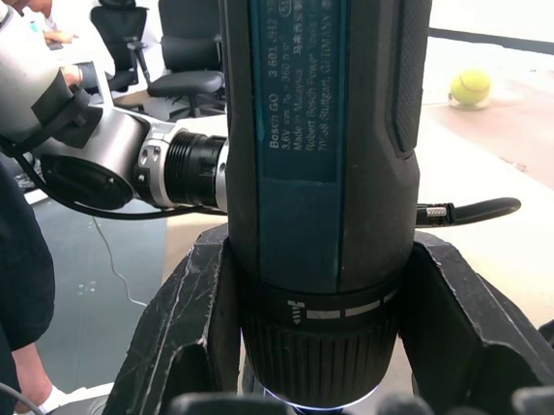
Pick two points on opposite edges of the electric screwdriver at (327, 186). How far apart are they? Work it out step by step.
Actual span ≈ 3.5 cm
Opposite edges: (227, 186), (418, 186)
Span in the image = 418 - 227 = 191 px
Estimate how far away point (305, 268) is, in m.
0.068
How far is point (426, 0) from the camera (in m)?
0.060
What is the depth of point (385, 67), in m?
0.059
